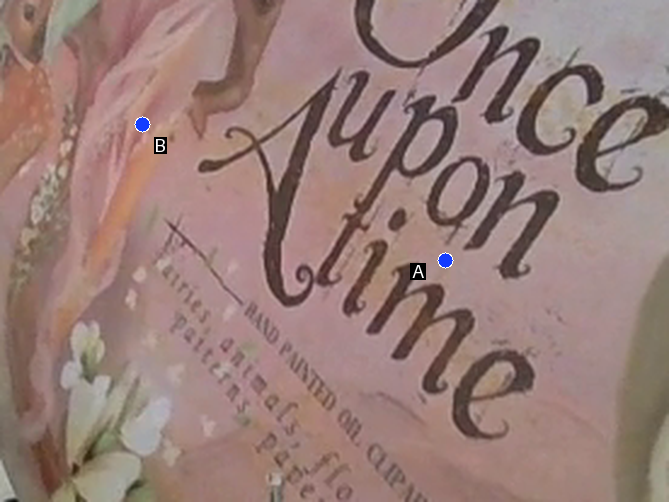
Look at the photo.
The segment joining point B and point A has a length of 79 millimetres.
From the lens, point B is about 173 millimetres away.
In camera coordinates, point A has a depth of 114 millimetres.
